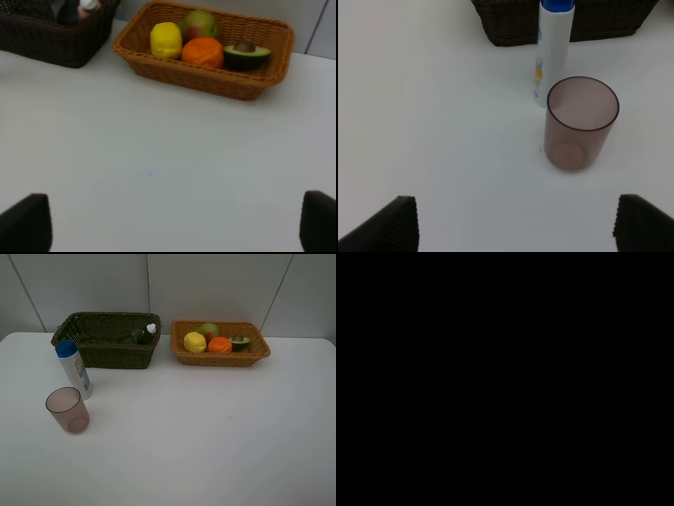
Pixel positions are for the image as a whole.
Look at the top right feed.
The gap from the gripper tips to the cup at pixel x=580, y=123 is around 22.0 centimetres.
